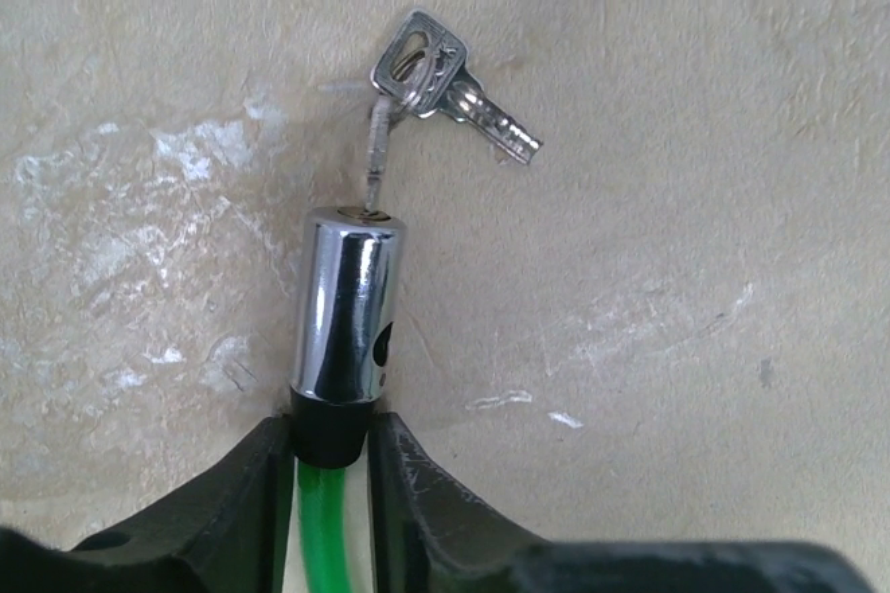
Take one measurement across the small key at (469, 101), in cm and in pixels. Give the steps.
Real span ≈ 4.0 cm
Edge pixels: (390, 42), (536, 151)
Span in pixels = √((536 − 390)² + (151 − 42)²) = 182 px
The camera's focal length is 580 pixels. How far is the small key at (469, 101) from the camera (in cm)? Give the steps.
Distance = focal length × real span / span in pixels = 580 × 4.0 / 182 = 12.7 cm
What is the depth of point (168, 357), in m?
0.14
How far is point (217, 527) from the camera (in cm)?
7.9
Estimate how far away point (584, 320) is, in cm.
14.4
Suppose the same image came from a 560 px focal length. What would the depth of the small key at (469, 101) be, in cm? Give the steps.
Distance = focal length × real span / span in pixels = 560 × 4.0 / 182 = 12.3 cm
